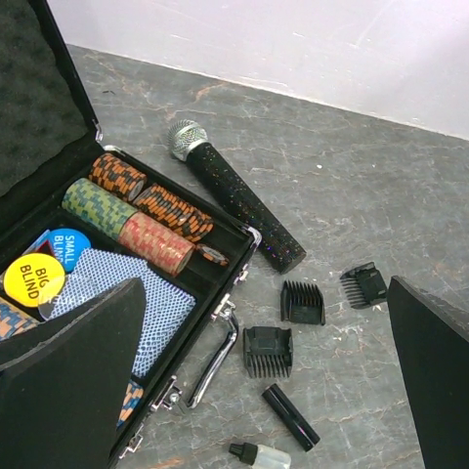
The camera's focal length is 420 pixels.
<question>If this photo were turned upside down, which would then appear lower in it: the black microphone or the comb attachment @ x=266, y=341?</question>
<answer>the black microphone</answer>
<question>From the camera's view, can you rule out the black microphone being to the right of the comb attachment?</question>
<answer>yes</answer>
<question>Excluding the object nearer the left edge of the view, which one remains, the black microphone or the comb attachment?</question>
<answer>the comb attachment</answer>
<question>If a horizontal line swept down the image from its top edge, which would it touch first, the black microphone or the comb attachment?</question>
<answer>the black microphone</answer>
